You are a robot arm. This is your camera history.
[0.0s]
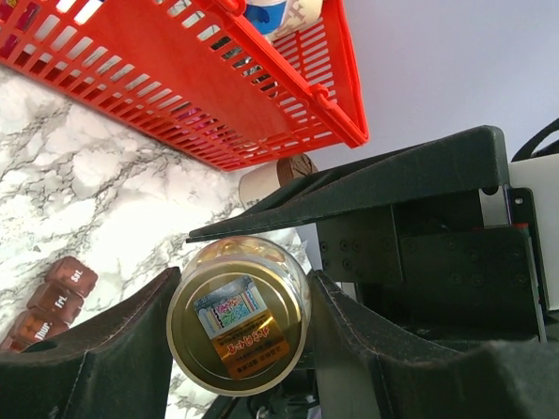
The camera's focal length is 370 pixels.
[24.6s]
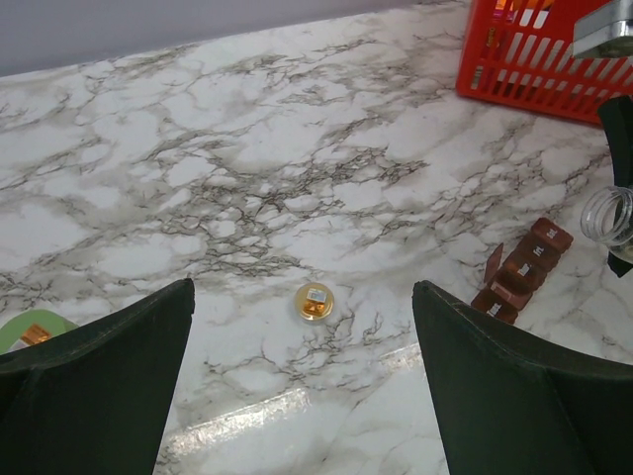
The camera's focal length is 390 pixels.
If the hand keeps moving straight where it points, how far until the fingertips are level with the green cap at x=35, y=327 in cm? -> about 4.3 cm
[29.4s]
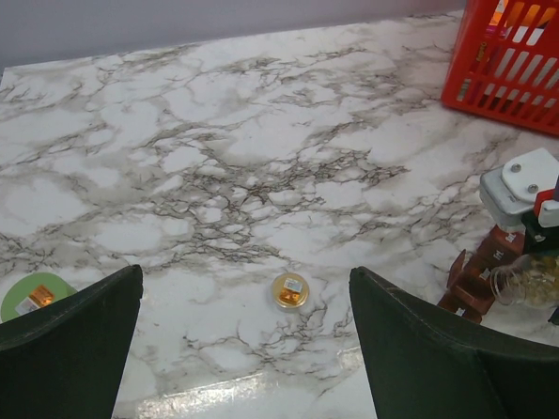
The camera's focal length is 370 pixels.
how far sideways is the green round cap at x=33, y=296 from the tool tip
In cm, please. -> 16.7 cm to the left
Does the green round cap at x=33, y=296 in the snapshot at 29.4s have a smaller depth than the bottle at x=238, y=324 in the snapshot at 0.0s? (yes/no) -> no
